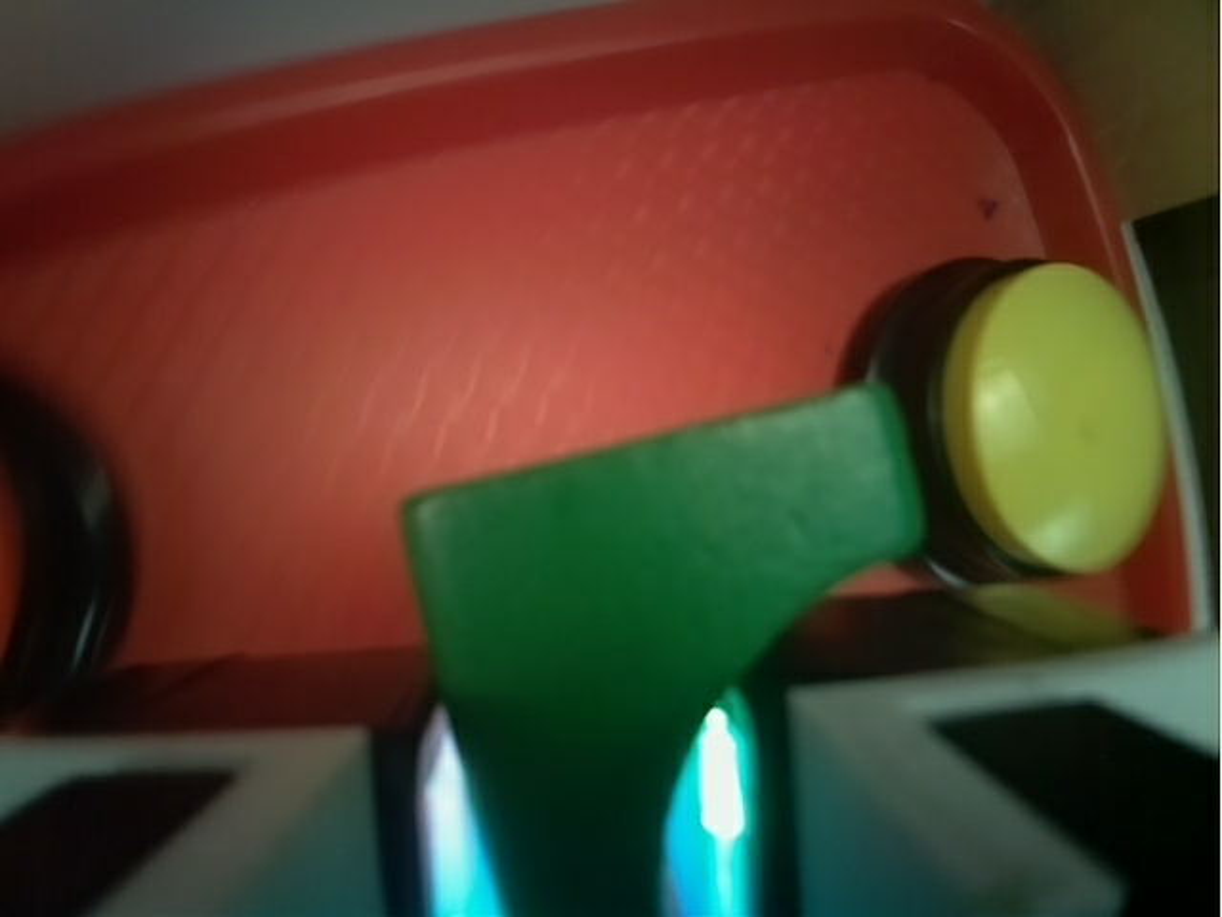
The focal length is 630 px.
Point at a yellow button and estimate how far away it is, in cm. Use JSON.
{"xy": [1051, 383], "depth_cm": 12.6}
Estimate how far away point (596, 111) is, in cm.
13.3
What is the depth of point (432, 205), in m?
0.125
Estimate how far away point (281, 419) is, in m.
0.118
